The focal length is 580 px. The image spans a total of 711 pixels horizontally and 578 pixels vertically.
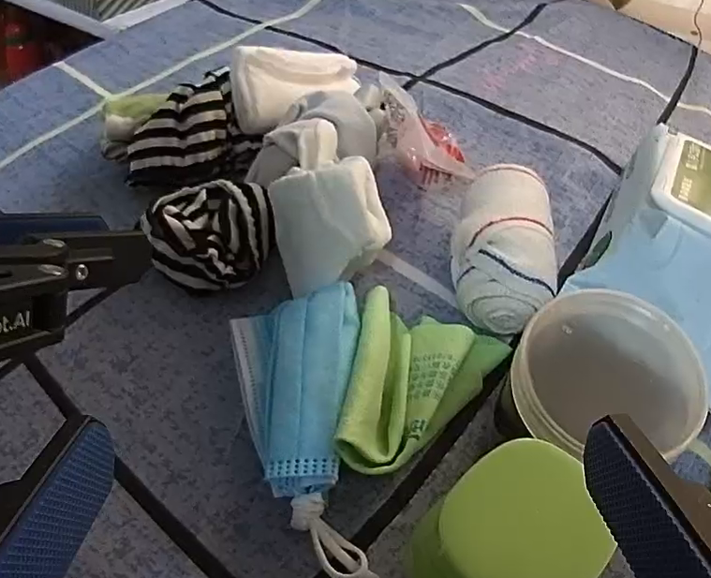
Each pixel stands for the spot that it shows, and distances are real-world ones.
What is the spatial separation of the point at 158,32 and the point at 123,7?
0.102m

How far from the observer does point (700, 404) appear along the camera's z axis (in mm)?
162

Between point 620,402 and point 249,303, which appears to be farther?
point 249,303

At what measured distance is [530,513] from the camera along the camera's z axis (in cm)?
14.0

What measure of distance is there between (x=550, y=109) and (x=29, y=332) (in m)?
0.366

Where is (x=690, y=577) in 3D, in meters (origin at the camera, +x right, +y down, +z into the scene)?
(0.050, 0.044, 0.068)

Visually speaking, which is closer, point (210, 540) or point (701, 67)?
point (210, 540)

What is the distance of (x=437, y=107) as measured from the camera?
373mm

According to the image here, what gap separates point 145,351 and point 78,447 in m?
0.155

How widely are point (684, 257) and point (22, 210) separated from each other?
0.340 m

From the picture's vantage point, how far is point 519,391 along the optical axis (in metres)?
0.175

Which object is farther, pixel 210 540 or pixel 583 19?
pixel 583 19

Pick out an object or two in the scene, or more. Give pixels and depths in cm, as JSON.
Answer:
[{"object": "mask", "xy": [296, 376], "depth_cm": 19.9}, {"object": "green cloth", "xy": [408, 385], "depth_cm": 21.1}]

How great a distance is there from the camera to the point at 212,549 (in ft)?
0.602

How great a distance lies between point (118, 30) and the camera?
1.597ft

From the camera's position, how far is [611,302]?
19.1 cm

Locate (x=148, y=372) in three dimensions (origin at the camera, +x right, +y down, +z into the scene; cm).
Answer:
(-8.8, 3.6, 23.2)

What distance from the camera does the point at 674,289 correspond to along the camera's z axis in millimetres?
201
